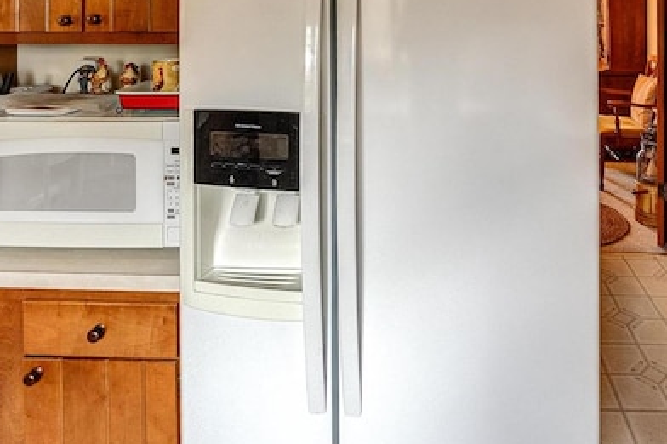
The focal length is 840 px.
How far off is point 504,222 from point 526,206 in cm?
5

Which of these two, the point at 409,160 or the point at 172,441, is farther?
the point at 172,441

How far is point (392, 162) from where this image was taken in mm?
1706

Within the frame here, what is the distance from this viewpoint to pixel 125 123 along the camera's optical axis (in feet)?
7.08

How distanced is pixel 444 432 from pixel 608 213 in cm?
518

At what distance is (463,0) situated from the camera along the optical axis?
65.6 inches

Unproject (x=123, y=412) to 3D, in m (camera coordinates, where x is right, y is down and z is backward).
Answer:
(-0.52, 0.47, -2.08)

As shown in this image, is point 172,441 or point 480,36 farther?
point 172,441

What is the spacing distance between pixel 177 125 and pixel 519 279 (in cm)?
95

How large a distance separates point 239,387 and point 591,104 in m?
0.95

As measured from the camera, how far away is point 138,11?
7.86 ft

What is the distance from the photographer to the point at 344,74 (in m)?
1.65

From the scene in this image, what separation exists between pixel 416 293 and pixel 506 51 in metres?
0.52

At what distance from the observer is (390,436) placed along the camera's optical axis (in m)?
1.80

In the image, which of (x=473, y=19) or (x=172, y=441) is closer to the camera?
(x=473, y=19)

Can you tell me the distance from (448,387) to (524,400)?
0.54 ft

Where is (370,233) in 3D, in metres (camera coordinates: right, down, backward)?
(0.07, 0.02, -1.72)

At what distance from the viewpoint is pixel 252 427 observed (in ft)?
6.06

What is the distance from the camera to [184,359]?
6.13 ft

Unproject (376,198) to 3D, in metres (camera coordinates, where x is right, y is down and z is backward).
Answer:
(0.09, -0.05, -1.72)

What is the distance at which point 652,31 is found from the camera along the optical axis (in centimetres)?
829
